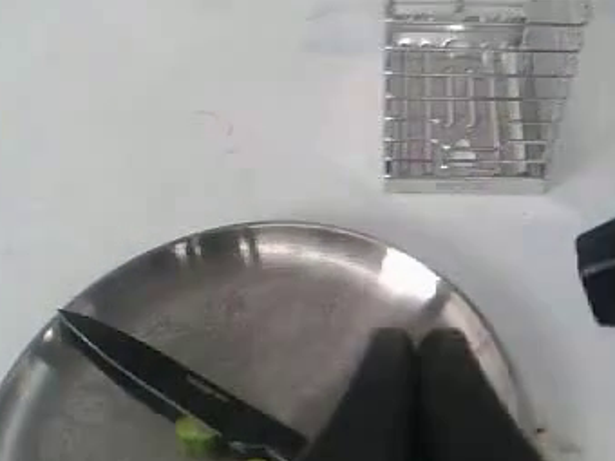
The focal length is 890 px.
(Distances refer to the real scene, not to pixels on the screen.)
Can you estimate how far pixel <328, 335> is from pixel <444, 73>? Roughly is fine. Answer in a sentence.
From pixel <444, 73> to pixel <328, 335> it is 21 cm.
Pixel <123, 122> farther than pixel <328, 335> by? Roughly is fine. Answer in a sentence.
Behind pixel <328, 335>, at a greater camera distance, sits pixel <123, 122>, by 11 cm.
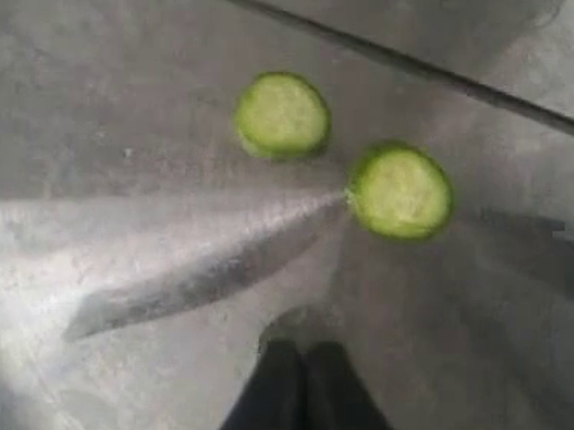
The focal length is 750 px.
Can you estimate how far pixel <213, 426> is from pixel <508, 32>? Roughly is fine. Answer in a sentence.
From pixel <508, 32> to pixel <213, 426> it is 14 cm.
